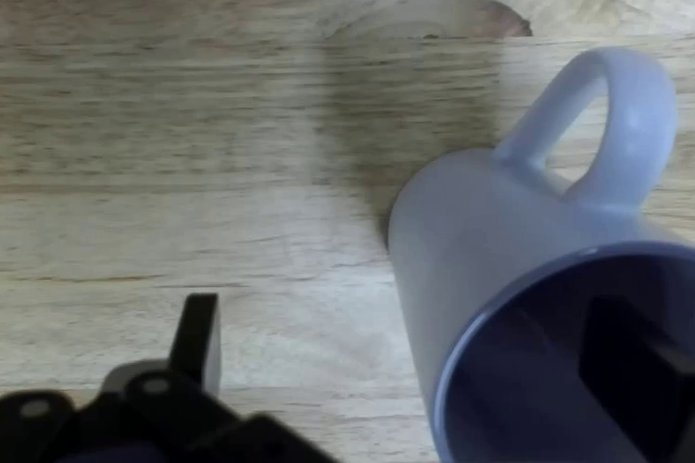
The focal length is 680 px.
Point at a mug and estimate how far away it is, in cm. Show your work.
Position in the image: (516, 242)
Edges: (414, 360), (682, 239)
Apparent size = sqrt((682 - 414)^2 + (360 - 239)^2) = 294 px
Actual size ≈ 7.1 cm
Depth = focal length * actual size / apparent size = 680 * 7.1 / 294 = 16.4 cm
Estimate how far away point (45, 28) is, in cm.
25.7
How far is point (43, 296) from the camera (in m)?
0.296
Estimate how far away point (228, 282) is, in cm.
29.4
